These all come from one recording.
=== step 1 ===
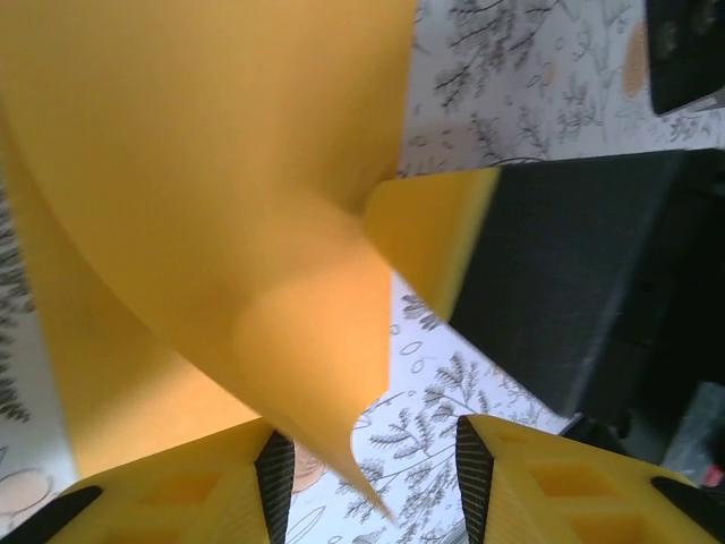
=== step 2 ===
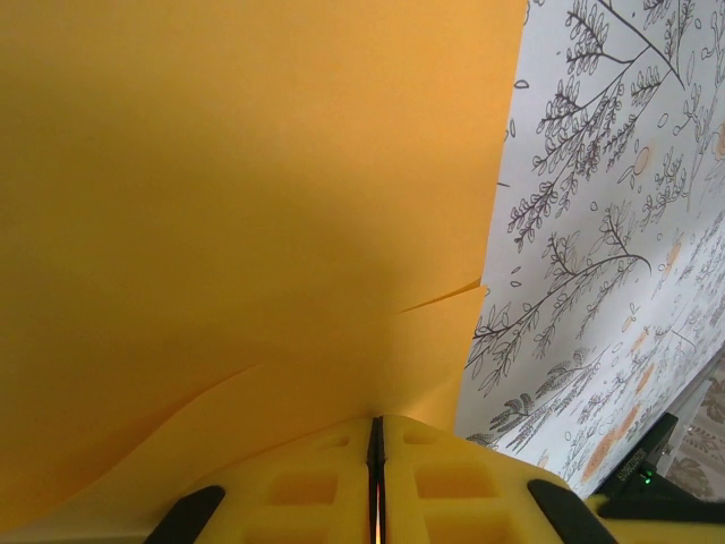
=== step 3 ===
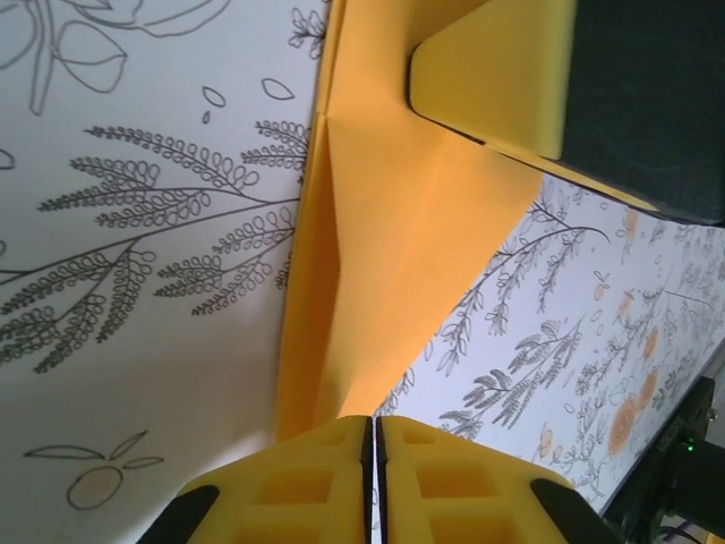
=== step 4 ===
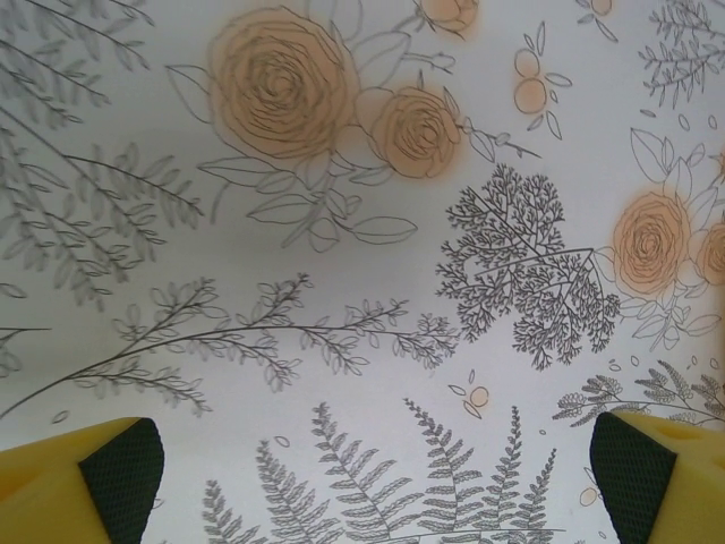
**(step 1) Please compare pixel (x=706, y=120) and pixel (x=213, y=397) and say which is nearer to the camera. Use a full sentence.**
In the depth comparison of pixel (x=706, y=120) and pixel (x=213, y=397), the closer one is pixel (x=213, y=397).

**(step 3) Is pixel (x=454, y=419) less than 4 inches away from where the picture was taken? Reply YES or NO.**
NO

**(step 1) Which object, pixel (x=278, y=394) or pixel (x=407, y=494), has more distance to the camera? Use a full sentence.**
Measured from the camera, the farther of pixel (x=278, y=394) and pixel (x=407, y=494) is pixel (x=407, y=494).

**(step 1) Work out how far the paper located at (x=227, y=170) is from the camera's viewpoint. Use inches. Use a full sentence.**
Looking through the camera, the paper located at (x=227, y=170) is about 3.9 inches away.

